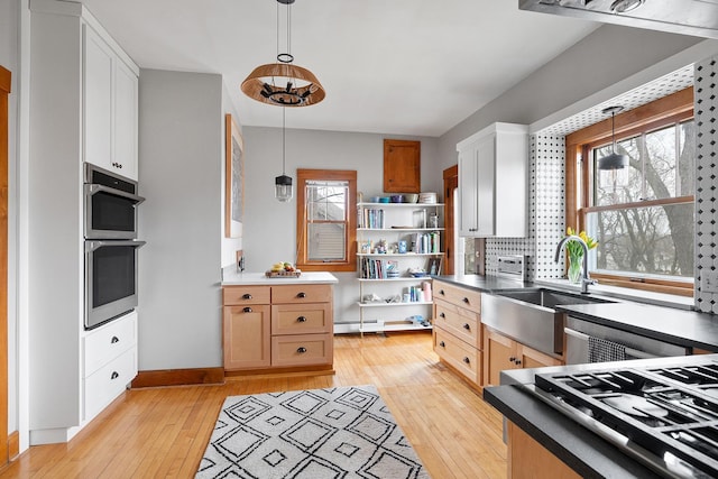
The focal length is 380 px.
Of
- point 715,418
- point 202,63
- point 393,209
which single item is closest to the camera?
point 715,418

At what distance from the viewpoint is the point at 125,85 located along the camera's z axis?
2.94 metres

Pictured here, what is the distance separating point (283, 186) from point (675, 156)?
283 centimetres

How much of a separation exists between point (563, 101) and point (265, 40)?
228 centimetres

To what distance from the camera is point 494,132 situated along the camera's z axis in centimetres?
329

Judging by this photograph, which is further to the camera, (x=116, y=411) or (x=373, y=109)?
(x=373, y=109)

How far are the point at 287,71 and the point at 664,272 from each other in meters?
2.63

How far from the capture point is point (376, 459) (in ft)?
6.98

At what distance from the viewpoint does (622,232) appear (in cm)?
283

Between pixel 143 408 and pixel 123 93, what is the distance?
7.73 feet

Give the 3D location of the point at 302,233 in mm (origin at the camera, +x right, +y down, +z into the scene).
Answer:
(-731, -72, 4969)

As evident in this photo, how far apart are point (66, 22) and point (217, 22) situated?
879mm

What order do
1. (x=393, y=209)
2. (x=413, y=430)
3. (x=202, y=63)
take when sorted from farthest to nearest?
(x=393, y=209) → (x=202, y=63) → (x=413, y=430)

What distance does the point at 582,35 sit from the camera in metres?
2.68

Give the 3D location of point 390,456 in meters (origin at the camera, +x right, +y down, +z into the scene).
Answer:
(0.18, 1.22, 2.16)

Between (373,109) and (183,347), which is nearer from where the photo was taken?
(183,347)

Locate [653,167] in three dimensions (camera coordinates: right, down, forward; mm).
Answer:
(1977, -482, 2584)

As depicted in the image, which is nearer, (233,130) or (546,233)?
(546,233)

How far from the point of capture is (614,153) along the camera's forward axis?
2.83 m

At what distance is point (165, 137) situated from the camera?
10.6ft

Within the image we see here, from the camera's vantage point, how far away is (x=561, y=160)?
3295 mm

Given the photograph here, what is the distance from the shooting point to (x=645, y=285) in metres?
2.55

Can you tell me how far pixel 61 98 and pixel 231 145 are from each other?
4.77 feet
